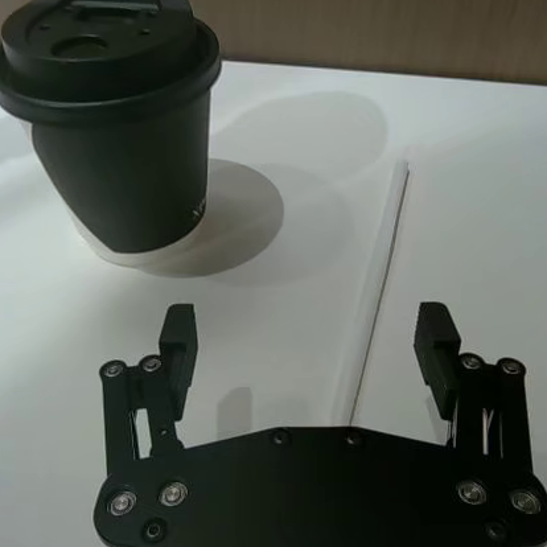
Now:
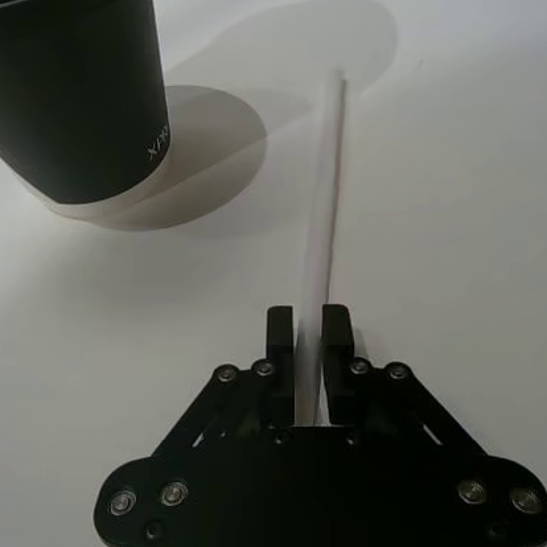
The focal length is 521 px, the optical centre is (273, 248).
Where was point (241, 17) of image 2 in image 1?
[255, 104]
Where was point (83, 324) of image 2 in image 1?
[135, 354]
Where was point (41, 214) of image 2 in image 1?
[91, 262]
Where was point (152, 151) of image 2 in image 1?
[196, 213]
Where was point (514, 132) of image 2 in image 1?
[485, 208]
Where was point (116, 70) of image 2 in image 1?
[182, 148]
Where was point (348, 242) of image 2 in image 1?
[355, 292]
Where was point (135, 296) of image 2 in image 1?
hidden
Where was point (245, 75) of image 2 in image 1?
[261, 153]
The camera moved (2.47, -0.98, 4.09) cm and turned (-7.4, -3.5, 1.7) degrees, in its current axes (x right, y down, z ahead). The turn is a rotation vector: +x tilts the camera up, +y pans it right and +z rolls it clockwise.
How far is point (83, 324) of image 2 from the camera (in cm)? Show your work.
In image 1: (135, 354)
Lens distortion: small
Corrected for the turn = (135, 354) rotated by (7.4, 3.5, -1.7) degrees = (173, 288)
Disparity in x = 173 - 83 = 90 px
Pixels from centre = 173 - 273 = -100 px
Depth = (focal length · move right - pixels from centre · move ahead) / disparity = (521 · 2.47 - (-100) · 4.09) / 90 = (1286.87 - (-409)) / 90 = 1695.87 / 90 = 18.8 cm
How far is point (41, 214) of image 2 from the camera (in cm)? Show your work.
In image 1: (91, 262)
Lens distortion: small
Corrected for the turn = (91, 262) rotated by (7.4, 3.5, -1.7) degrees = (125, 200)
Disparity in x = 125 - 41 = 84 px
Pixels from centre = 125 - 273 = -148 px
Depth = (focal length · move right - pixels from centre · move ahead) / disparity = (521 · 2.47 - (-148) · 4.09) / 84 = (1286.87 - (-605.32)) / 84 = 1892.19 / 84 = 22.5 cm
